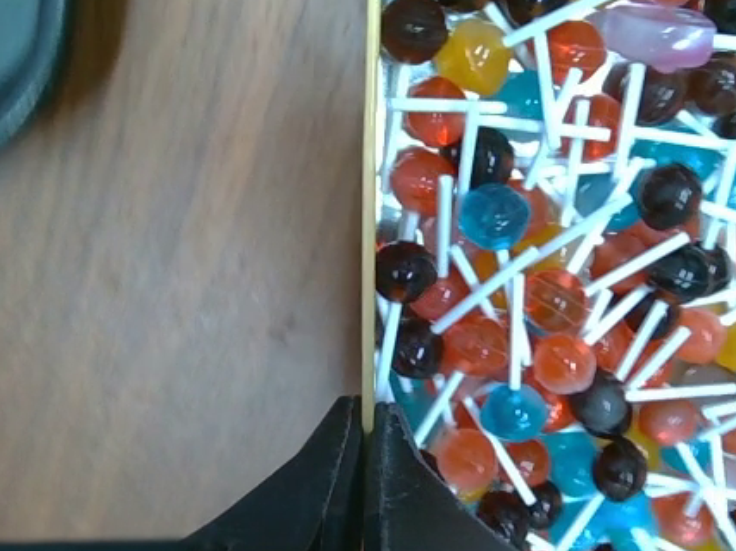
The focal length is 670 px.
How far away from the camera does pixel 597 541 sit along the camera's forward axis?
165mm

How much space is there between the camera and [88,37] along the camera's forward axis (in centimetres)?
15.9

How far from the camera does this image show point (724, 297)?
0.155 m

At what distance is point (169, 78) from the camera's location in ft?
0.530

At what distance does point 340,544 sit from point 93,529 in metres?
0.142

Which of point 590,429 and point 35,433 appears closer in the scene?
point 590,429

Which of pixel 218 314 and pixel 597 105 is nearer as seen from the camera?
pixel 597 105

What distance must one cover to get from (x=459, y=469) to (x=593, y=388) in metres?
0.037

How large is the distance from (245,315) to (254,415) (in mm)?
28

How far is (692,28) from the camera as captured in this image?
134mm

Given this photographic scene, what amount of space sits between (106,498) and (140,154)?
0.096m

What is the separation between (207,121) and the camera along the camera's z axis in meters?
0.164

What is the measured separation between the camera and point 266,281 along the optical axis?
0.570 ft

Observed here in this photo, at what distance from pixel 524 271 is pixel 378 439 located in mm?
58

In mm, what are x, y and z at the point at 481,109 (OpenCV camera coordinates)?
(25, -36, 145)

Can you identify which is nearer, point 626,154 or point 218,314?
point 626,154

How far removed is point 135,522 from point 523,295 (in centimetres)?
12.7

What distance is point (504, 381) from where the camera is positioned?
15.7 centimetres

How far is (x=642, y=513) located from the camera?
0.164 metres

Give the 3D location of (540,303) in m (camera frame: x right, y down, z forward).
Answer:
(0.039, 0.007, 0.151)

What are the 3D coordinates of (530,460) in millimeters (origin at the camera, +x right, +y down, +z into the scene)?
(40, 45, 161)
